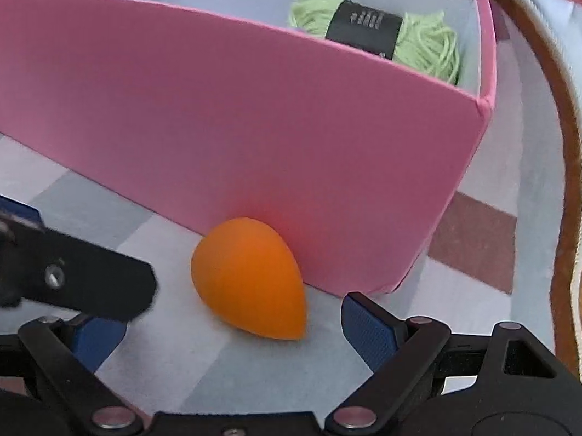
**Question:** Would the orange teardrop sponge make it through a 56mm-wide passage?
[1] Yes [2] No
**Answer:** [1] Yes

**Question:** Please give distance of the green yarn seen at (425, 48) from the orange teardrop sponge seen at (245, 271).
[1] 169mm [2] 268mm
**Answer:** [1] 169mm

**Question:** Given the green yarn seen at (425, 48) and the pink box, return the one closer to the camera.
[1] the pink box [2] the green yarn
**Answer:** [1] the pink box

